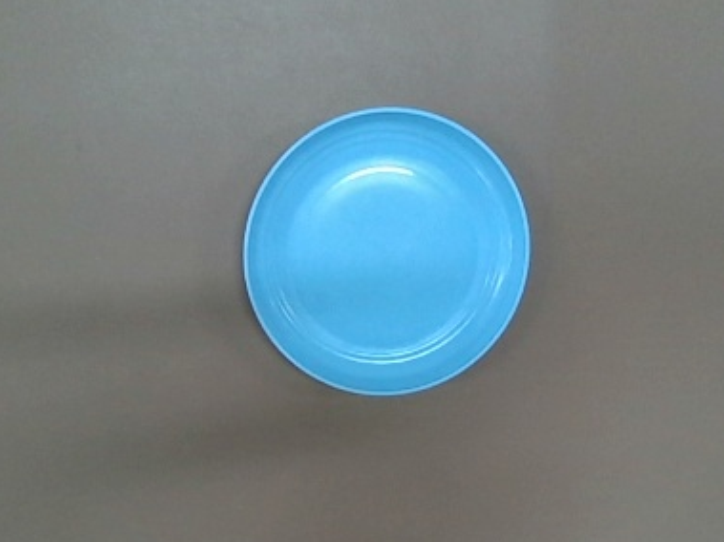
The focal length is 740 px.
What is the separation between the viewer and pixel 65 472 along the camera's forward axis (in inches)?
20.60

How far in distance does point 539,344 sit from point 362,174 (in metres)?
0.188

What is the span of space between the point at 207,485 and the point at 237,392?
0.077 meters

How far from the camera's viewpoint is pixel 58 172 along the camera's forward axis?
19.25 inches

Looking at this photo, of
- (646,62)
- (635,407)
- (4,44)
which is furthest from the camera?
(635,407)

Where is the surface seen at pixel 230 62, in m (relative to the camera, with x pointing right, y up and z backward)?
(-0.086, 0.135, -0.494)

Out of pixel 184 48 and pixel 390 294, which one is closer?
pixel 184 48

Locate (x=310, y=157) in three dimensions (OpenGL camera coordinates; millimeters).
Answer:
(-34, 75, -499)

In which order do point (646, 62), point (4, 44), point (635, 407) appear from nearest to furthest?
point (4, 44) < point (646, 62) < point (635, 407)

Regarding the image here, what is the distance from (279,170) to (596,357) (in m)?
0.282

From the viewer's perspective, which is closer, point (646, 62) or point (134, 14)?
point (134, 14)

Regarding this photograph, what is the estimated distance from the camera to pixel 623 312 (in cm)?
56.7

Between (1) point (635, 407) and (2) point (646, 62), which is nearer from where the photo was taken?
(2) point (646, 62)

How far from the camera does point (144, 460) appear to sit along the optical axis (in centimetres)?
53.1

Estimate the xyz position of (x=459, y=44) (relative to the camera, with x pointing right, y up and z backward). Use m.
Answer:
(0.066, 0.152, -0.514)

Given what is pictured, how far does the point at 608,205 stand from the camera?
550 mm

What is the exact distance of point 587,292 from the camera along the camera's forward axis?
0.559 m

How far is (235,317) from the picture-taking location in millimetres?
522

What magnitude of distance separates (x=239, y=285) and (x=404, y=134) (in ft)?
0.502

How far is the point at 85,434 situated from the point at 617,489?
0.419 meters

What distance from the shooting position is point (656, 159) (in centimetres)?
54.9

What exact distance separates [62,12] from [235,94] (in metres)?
0.116

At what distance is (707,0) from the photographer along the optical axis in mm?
534
